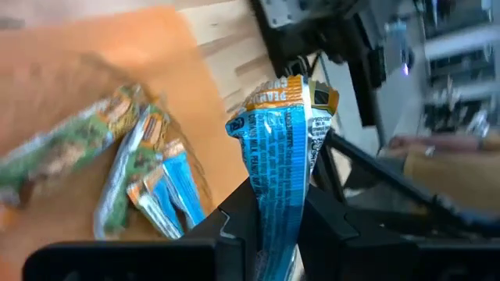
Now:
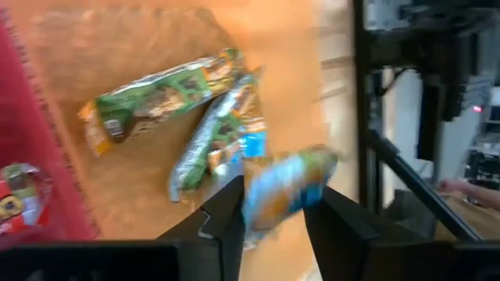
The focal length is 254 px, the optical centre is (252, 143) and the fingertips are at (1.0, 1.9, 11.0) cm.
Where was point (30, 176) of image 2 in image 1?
out of view
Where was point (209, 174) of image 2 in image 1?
[134, 208]
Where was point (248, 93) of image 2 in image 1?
[153, 122]
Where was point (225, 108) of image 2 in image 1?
[135, 141]
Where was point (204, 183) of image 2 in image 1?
[132, 218]
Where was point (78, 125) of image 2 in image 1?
out of view
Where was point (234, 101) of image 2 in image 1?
[142, 132]
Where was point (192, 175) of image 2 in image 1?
[117, 213]
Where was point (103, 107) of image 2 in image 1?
out of view
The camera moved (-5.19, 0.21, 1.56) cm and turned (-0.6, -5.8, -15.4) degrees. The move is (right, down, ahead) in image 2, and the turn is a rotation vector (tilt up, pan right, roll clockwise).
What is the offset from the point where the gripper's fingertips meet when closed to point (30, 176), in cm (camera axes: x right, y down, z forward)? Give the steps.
Same point in image 1: out of view, so can't triangulate
Estimated depth ≈ 12.7 cm
Right of the camera = (x - centre x) · depth / focal length = (30 - 252) · 12.7 / 254 = -11.1 cm
Down from the camera = (y - centre y) · depth / focal length = (176 - 143) · 12.7 / 254 = 1.6 cm
Offset = (right, down, depth) - fingertips = (-11.1, 1.6, 12.7) - (1.0, 1.9, 11.0) = (-12.1, -0.3, 1.7) cm
Between the fingers? no
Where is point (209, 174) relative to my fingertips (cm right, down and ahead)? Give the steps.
Same point in image 1: (134, 208)
Lens distortion: small
Without the rotation = (134, 208) rotated by (0.6, 5.8, 15.4) degrees = (152, 174)
Parallax in x = 152 - 209 = -57 px
Pixels from centre = 152 - 252 = -100 px
Depth = (focal length · move right - pixels from centre · move ahead) / parallax = (254 · (-5.19) - (-100) · 1.56) / (-57) = (-1318.26 - (-156)) / (-57) = -1162.26 / (-57) = 20.4 cm
Right of the camera = (x - centre x) · depth / focal length = (209 - 252) · 20.4 / 254 = -3.5 cm
Down from the camera = (y - centre y) · depth / focal length = (174 - 143) · 20.4 / 254 = 2.5 cm
Offset = (right, down, depth) - fingertips = (-3.5, 2.5, 20.4) - (1.0, 1.9, 11.0) = (-4.5, 0.6, 9.4) cm
Between the fingers? no
